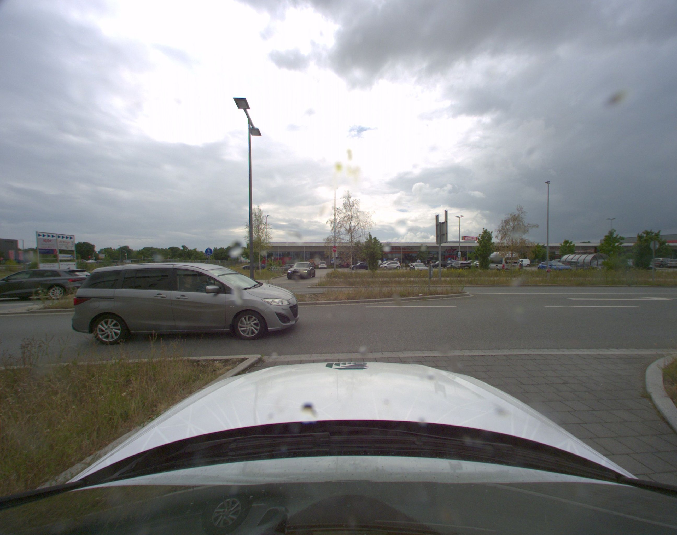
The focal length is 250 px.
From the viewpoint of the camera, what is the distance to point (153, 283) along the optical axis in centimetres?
518

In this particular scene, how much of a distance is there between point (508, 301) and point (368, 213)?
52.3ft

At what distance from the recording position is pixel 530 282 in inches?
641

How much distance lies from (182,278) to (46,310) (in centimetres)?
595

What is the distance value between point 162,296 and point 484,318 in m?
7.67

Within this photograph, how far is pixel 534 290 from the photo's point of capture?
1320cm

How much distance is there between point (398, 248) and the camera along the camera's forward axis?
235 feet

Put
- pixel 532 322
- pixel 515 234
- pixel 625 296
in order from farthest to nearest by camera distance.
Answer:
1. pixel 515 234
2. pixel 625 296
3. pixel 532 322

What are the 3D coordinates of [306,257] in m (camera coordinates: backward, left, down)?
(-68.33, 9.89, -2.32)

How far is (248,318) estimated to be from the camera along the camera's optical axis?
5204mm

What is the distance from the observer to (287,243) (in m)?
63.2

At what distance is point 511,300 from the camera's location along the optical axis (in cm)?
960

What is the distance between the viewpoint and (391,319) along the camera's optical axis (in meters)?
6.79

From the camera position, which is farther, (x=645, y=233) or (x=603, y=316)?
(x=645, y=233)

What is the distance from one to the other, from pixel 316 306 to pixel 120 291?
5.04m

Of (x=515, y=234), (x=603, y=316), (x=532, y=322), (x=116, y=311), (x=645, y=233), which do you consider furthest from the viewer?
(x=645, y=233)

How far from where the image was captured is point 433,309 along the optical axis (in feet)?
25.9

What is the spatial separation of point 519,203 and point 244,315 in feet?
85.4

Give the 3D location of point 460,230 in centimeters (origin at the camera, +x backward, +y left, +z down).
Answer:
(-5084, -2346, -713)

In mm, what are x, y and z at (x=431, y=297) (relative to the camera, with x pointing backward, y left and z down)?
(-10091, -3533, 1219)

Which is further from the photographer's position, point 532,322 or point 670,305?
point 670,305

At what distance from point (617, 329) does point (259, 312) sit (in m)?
7.96

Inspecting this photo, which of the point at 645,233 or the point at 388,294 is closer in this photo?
the point at 388,294
